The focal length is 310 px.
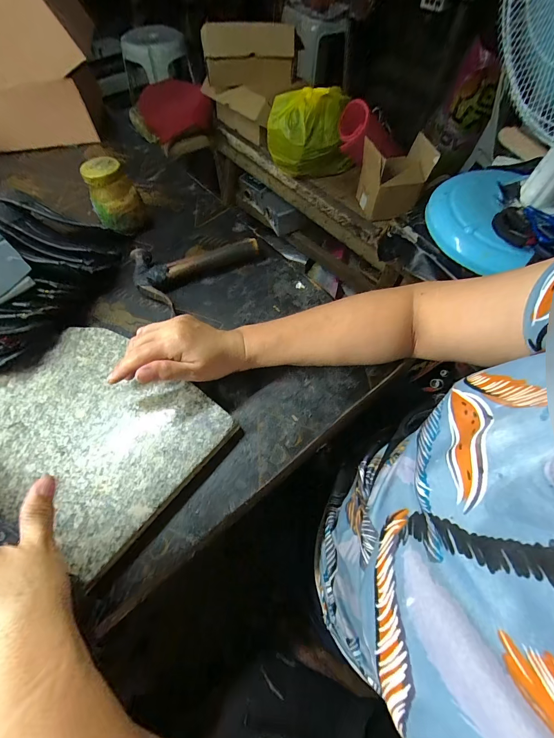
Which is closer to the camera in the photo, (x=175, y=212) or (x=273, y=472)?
(x=273, y=472)

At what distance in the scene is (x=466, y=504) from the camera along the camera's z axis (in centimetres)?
22.4

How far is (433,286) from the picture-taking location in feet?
1.133

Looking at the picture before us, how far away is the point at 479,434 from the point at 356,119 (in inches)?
37.39

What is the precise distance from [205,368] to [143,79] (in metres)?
2.104

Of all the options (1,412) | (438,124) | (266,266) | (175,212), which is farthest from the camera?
(438,124)

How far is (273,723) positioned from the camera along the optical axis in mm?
357

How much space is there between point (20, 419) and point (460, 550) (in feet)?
1.407

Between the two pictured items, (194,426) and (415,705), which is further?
(194,426)

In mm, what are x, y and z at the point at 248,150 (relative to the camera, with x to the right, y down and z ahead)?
(-104, -803, 1151)

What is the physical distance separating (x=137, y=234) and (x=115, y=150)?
0.304 meters

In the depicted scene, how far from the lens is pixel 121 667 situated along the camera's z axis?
78.4 centimetres

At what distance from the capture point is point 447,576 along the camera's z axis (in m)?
0.202

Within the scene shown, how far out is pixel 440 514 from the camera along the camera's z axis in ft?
0.759

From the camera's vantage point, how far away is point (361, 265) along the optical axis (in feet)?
3.513

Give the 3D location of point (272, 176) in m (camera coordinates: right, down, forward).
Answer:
(-0.015, -0.679, 1.102)

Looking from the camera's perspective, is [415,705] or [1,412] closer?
[415,705]

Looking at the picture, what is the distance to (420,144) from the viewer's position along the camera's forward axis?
83.3 centimetres

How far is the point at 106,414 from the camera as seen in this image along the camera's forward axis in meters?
0.345

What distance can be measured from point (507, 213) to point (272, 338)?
0.533 m

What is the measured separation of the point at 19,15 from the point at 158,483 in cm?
72.8

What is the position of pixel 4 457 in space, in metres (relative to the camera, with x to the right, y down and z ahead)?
(-0.282, 0.092, 0.324)

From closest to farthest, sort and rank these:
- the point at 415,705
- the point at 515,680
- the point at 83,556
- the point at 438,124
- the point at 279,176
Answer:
the point at 515,680 → the point at 415,705 → the point at 83,556 → the point at 279,176 → the point at 438,124
